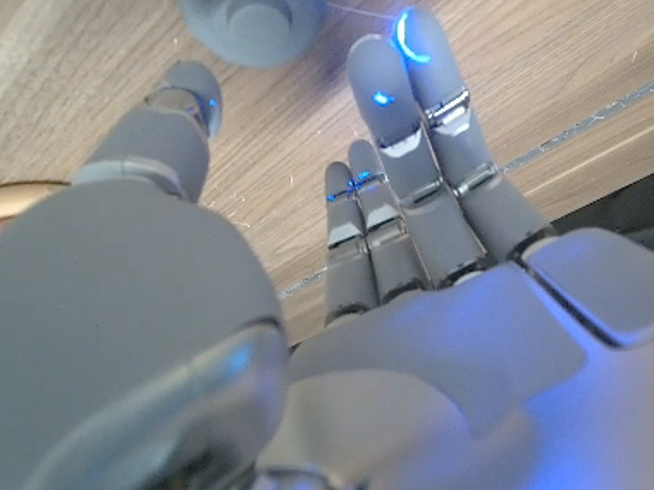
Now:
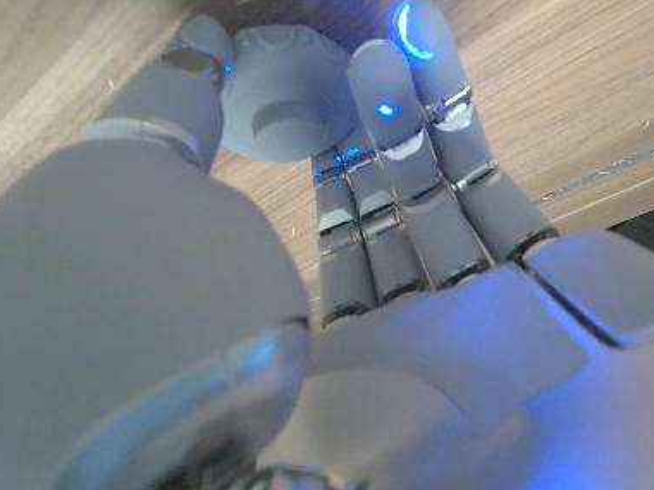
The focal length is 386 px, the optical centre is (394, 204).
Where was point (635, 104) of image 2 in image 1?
[618, 28]
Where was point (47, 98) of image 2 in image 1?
[45, 3]
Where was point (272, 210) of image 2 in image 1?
[268, 151]
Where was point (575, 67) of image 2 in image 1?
out of view
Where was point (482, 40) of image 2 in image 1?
out of view
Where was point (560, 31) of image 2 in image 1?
out of view
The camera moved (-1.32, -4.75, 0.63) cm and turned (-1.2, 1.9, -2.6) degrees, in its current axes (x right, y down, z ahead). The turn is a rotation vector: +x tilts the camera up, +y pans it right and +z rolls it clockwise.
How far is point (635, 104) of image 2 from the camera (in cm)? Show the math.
Same point in image 1: (618, 28)
Lens distortion: small, but non-square pixels can throw off triangulation
Estimated depth ~ 26.1 cm
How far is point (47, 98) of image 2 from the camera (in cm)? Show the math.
Same point in image 1: (45, 3)
Lens distortion: small, but non-square pixels can throw off triangulation
Estimated depth ~ 14.0 cm
